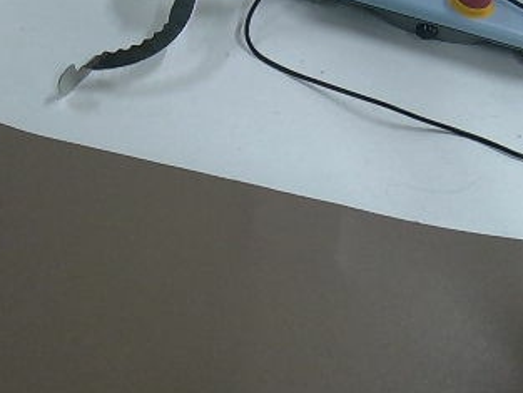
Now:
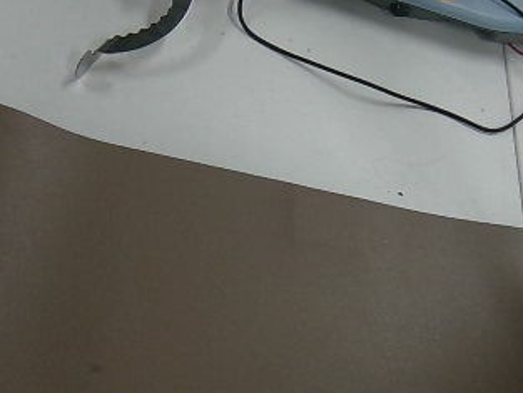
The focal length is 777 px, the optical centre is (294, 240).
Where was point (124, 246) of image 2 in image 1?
[40, 247]
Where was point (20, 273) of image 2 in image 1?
out of view
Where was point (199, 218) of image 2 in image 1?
[137, 219]
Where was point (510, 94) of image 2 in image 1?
out of view
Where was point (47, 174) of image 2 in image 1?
out of view
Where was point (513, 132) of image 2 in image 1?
out of view
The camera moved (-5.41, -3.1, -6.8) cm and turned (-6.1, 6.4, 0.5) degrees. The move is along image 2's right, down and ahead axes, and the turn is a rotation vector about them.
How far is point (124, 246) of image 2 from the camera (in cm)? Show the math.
In image 1: (40, 247)
Lens distortion: small
Corrected for the turn = (40, 247) rotated by (6.1, -6.4, -0.5) degrees = (-62, 165)
Parallax in x = -62 − 124 = -186 px
Pixels from centre = -62 − 294 = -356 px
Depth = (focal length × move right − pixels from centre × move ahead) ÷ parallax = (777 × (-5.41) − (-356) × (-6.8)) ÷ (-186) = (-4203.57 − 2420.8) ÷ (-186) = -6624.37 ÷ (-186) = 35.6 cm
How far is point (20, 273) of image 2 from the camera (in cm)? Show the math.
In image 1: out of view, so can't triangulate
Depth by eye ≈ 33.6 cm
